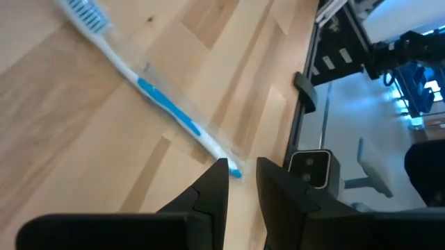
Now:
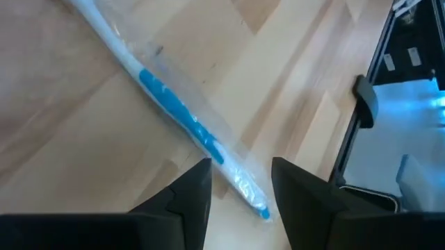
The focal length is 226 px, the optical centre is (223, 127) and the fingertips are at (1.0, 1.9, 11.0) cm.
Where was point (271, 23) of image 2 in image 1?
[221, 42]
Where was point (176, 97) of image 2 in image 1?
[163, 94]
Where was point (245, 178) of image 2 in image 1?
[219, 147]
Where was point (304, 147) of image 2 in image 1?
[261, 127]
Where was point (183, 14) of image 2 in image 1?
[160, 41]
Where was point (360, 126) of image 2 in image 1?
[305, 111]
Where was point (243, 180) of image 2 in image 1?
[218, 148]
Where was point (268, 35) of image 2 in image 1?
[219, 49]
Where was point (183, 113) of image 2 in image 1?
[169, 103]
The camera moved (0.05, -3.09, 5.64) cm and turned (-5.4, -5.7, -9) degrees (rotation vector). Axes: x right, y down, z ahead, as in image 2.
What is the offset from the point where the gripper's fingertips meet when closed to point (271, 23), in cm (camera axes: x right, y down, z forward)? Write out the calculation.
Match in image 1: (221, 42)
Lens distortion: small, but the point shifts too little to triangulate reliably
Estimated depth: about 16.2 cm
Right of the camera = (x - centre x) * depth / focal length = (271 - 223) * 16.2 / 226 = 3.4 cm
Down from the camera = (y - centre y) * depth / focal length = (23 - 127) * 16.2 / 226 = -7.5 cm
Offset = (right, down, depth) - fingertips = (3.4, -7.5, 16.2) - (1.0, 1.9, 11.0) = (2.4, -9.4, 5.2) cm
Between the fingers? no
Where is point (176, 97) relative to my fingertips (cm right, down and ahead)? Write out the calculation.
Match in image 1: (163, 94)
Lens distortion: small
Corrected for the turn = (163, 94) rotated by (5.4, 5.7, 9) degrees = (193, 66)
Disparity in y = 66 - 97 = -31 px
Pixels from centre = 66 - 127 = -61 px
Depth = (focal length * move down - pixels from centre * move ahead) / disparity = (226 * (-3.09) - (-61) * 5.64) / (-31) = (-698.34 - (-344.04)) / (-31) = -354.3 / (-31) = 11.4 cm
Right of the camera = (x - centre x) * depth / focal length = (176 - 223) * 11.4 / 226 = -2.4 cm
Down from the camera = (y - centre y) * depth / focal length = (97 - 127) * 11.4 / 226 = -1.5 cm
Offset = (right, down, depth) - fingertips = (-2.4, -1.5, 11.4) - (1.0, 1.9, 11.0) = (-3.4, -3.4, 0.4) cm
Between the fingers? no
